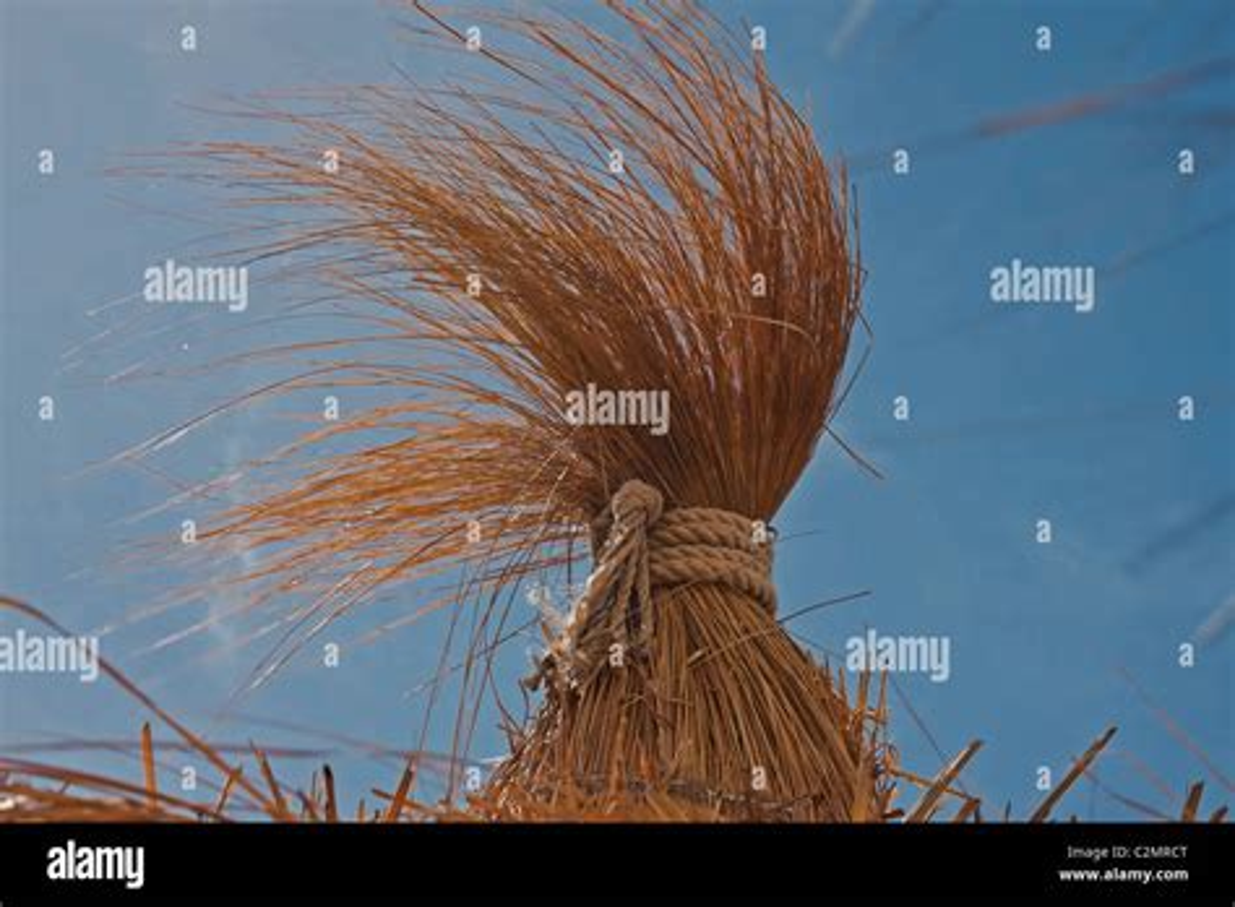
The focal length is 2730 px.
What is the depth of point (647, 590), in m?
2.393
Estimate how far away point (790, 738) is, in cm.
236.8
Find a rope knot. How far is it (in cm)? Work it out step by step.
Location: (650, 566)
Opposite edges: (527, 681), (743, 517)
Span in the image = sqrt((743 - 527)**2 + (681 - 517)**2) = 271 px
True span ~ 24.0 cm
Depth = focal length * true span / span in the image = 2730 * 24.0 / 271 = 241.8 cm
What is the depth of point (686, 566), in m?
2.405
